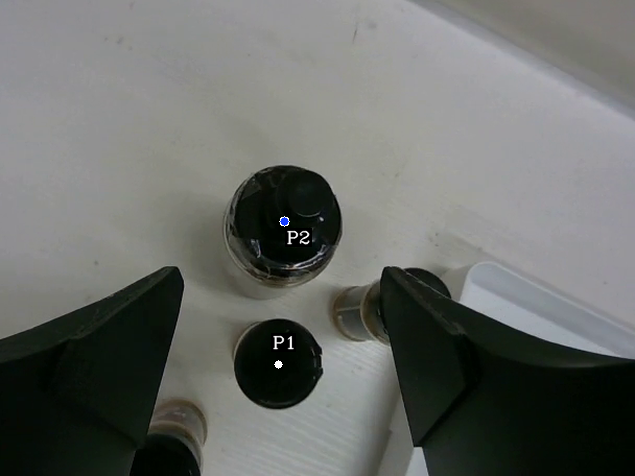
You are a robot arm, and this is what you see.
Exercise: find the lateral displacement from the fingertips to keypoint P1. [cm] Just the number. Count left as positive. 0.2
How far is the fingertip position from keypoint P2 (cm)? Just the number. 3.5
